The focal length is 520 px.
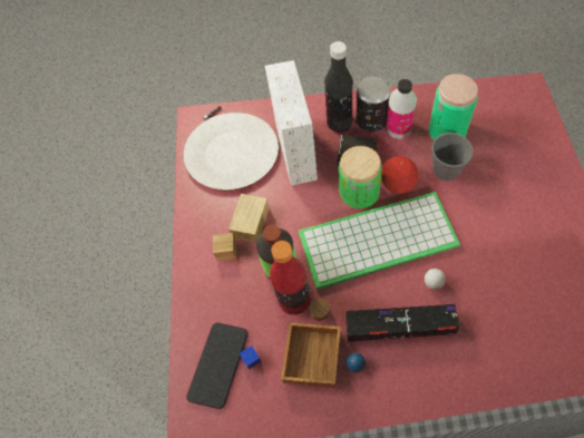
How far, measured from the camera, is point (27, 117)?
240.8 cm

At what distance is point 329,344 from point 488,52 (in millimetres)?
1953

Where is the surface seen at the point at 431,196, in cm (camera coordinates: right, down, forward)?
(29.3, -4.6, 107.0)

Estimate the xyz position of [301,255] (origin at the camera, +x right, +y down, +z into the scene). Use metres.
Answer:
(0.020, 0.073, 1.055)

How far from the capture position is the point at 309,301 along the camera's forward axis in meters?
0.998

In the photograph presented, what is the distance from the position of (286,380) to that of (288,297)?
0.144 metres

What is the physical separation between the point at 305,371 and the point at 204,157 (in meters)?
0.517

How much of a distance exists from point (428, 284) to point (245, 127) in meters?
0.545

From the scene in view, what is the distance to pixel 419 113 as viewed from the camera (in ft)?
3.924

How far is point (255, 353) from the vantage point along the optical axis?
945 millimetres

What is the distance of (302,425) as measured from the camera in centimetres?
90.9

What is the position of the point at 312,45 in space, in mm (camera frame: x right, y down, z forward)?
(100, -833, 2488)

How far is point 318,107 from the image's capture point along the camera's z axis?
4.029 ft

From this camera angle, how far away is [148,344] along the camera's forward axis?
1.883 m

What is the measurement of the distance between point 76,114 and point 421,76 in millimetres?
1536

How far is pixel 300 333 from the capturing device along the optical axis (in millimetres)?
979

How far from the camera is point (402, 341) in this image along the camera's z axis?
3.132 feet

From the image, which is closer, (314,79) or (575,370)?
(575,370)

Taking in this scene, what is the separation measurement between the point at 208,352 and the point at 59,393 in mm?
1099
